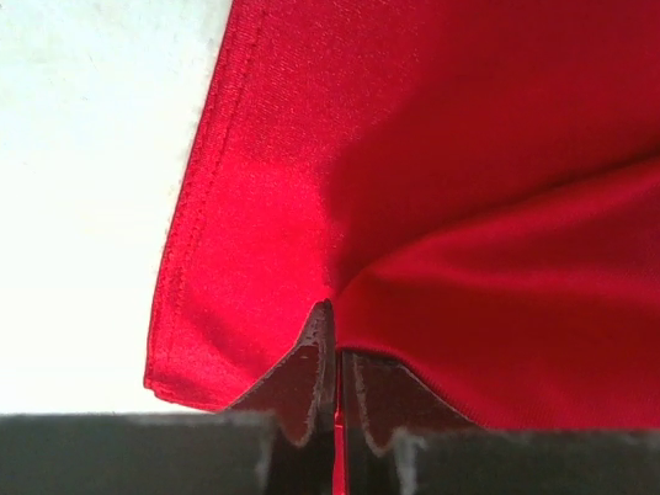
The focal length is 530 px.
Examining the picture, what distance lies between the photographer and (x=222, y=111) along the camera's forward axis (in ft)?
0.412

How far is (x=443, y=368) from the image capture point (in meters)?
0.153

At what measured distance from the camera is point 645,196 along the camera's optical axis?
0.395 feet

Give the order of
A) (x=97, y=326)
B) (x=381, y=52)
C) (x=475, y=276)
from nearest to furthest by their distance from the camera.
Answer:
(x=381, y=52) < (x=475, y=276) < (x=97, y=326)

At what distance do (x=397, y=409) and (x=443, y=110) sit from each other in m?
0.070

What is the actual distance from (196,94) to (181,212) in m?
0.038

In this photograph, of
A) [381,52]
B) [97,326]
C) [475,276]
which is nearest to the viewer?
[381,52]

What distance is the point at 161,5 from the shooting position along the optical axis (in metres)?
0.111

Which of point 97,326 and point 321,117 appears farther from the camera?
point 97,326

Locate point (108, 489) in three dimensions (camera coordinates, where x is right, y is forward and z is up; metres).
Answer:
(-0.013, 0.031, -0.014)

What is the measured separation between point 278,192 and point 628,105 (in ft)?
0.276

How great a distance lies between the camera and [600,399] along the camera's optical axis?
15.9cm

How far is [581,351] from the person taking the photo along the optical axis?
6.00 inches

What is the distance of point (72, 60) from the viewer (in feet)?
0.404

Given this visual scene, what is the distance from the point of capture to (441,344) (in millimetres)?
152

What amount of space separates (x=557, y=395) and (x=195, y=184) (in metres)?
0.124

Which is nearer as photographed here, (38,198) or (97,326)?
(38,198)

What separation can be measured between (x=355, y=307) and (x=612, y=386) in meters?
0.082

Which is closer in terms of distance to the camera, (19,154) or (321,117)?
(321,117)

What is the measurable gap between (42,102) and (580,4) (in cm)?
12.3

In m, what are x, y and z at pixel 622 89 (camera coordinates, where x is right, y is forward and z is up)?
(0.061, 0.109, 0.033)

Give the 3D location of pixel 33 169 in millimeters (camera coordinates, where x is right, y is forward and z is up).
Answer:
(-81, 148, 22)

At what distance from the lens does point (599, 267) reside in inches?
5.27
